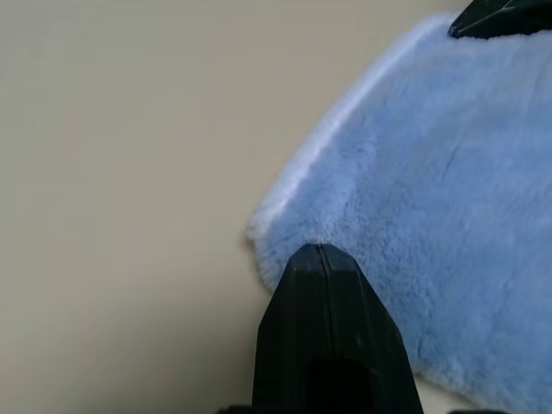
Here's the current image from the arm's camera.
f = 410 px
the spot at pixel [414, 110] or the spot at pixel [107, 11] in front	the spot at pixel [414, 110]
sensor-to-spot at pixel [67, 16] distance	243mm
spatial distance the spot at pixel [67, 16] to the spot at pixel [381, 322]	255mm
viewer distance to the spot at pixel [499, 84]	149mm
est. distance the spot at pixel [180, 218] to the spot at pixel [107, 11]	163mm
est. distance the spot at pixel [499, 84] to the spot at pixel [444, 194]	58mm
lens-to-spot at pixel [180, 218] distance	152mm
